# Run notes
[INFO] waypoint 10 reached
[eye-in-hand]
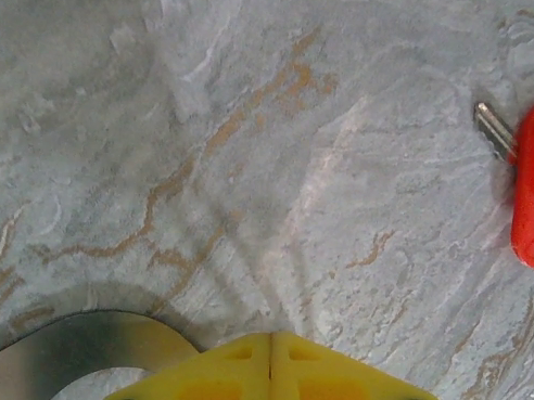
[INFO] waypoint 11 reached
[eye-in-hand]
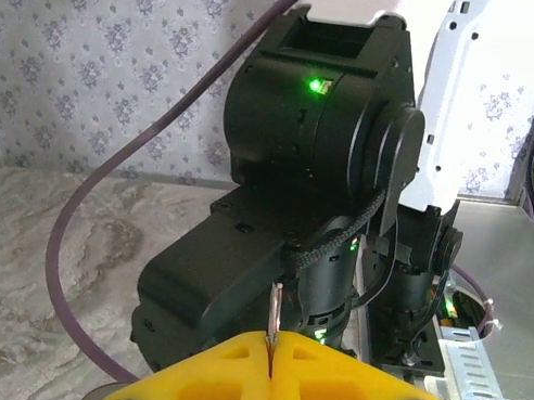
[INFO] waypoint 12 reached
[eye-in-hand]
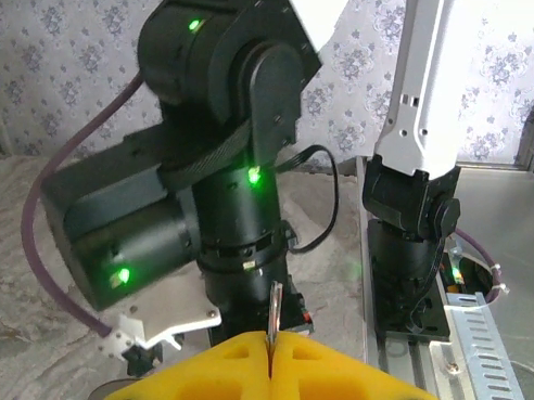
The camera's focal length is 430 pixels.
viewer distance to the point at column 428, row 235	41.2 centimetres
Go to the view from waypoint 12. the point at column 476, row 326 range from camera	42.7 centimetres
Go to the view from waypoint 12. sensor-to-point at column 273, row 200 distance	24.1 centimetres
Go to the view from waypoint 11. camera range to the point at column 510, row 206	72.6 centimetres
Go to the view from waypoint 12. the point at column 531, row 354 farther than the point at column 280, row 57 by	20.6 centimetres
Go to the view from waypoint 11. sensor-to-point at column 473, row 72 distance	34.2 centimetres
